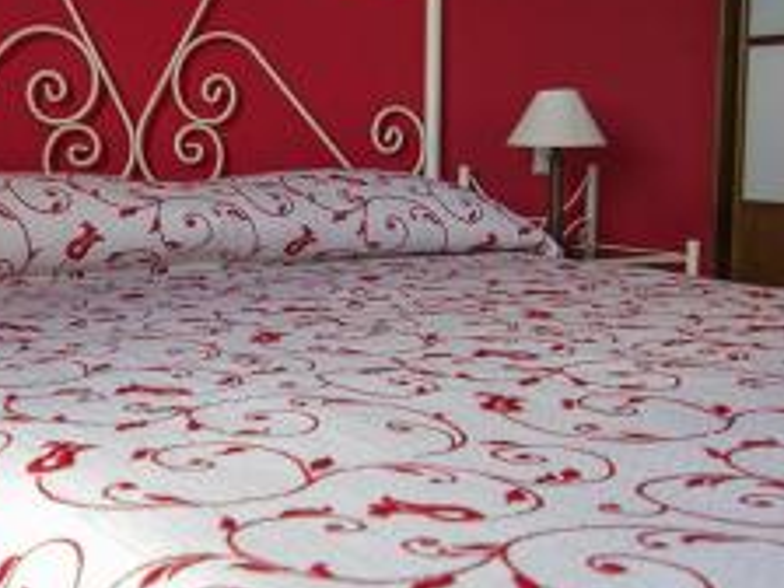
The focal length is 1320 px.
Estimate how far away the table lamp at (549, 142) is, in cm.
291.4
